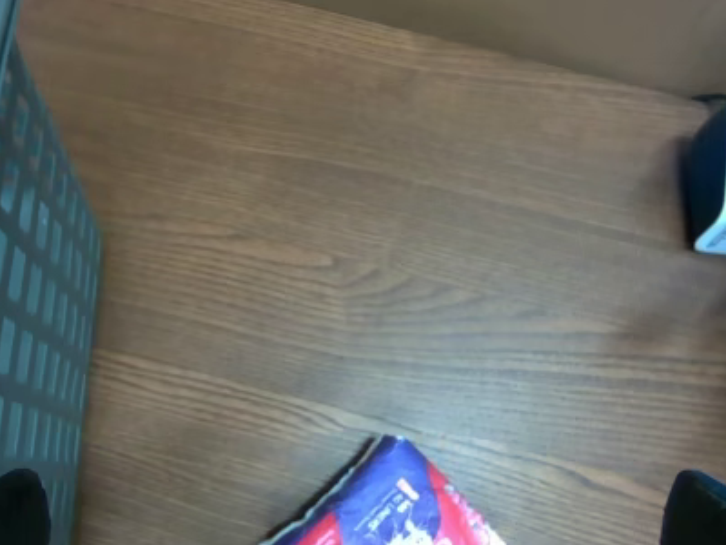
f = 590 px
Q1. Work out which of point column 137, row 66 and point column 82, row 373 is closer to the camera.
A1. Point column 82, row 373.

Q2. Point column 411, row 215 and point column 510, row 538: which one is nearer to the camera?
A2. Point column 510, row 538.

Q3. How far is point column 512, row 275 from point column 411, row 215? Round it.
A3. 4 in.

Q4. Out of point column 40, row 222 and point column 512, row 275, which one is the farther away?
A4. Point column 512, row 275.

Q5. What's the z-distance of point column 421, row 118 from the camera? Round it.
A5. 22 in.

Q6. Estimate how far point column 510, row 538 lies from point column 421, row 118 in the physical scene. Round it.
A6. 15 in.

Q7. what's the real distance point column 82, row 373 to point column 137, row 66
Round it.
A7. 12 in.

